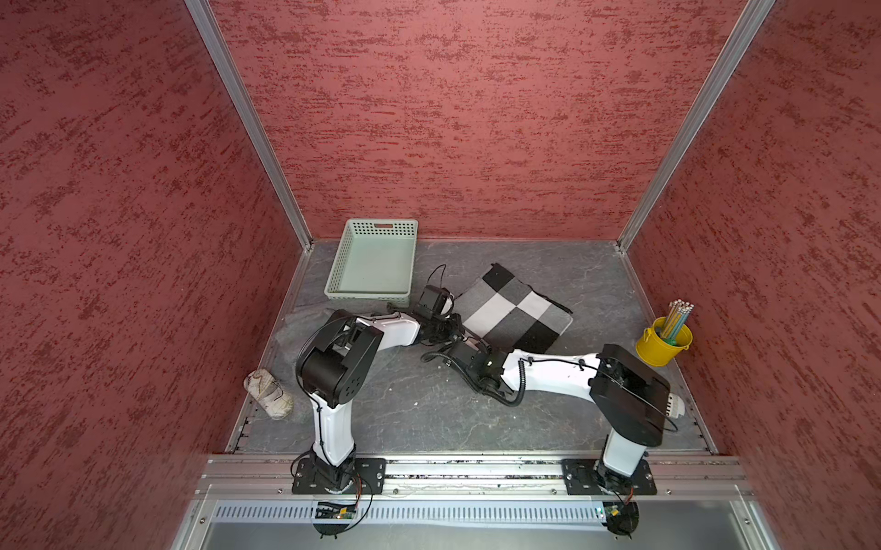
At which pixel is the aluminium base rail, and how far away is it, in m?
(219, 477), 0.768 m
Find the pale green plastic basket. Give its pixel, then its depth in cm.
(373, 259), 119.6 cm
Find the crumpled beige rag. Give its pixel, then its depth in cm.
(271, 395), 83.8 cm
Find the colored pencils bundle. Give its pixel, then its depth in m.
(678, 311), 0.848 m
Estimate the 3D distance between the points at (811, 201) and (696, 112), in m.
0.39
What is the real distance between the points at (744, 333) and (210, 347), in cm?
123.8
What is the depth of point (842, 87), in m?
0.58
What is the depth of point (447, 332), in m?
0.87
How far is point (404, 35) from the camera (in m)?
0.75
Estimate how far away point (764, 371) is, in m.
0.71
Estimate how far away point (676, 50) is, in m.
0.79
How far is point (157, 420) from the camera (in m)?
0.64
